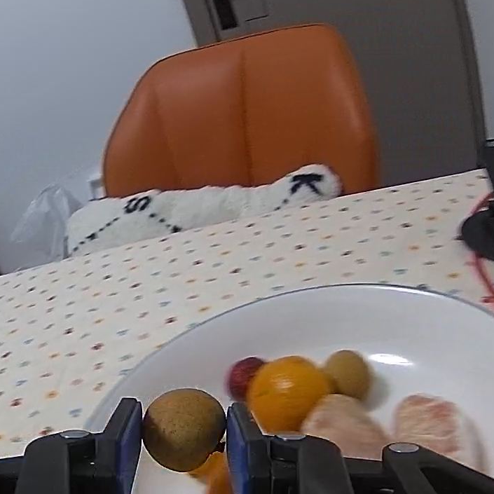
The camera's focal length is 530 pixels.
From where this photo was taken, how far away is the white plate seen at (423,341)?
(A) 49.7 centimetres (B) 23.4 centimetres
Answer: B
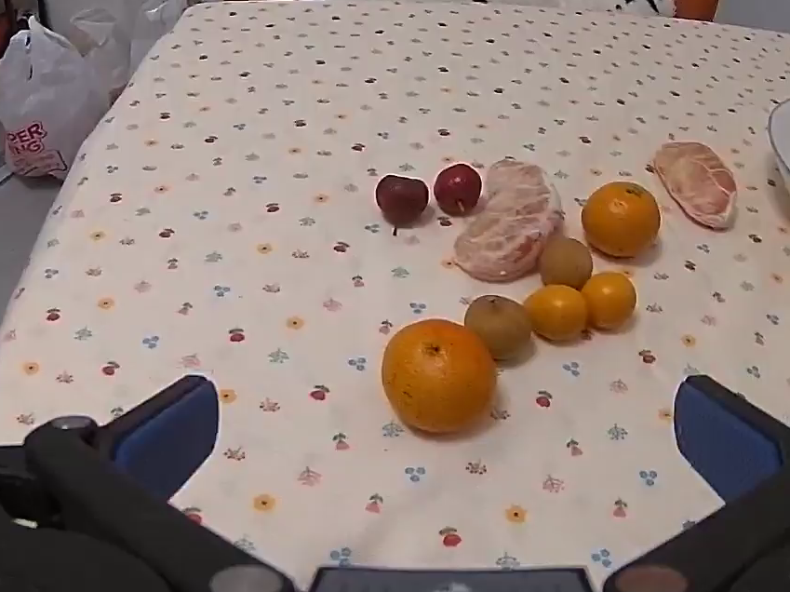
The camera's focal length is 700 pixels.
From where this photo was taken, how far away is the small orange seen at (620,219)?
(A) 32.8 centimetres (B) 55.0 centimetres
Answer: A
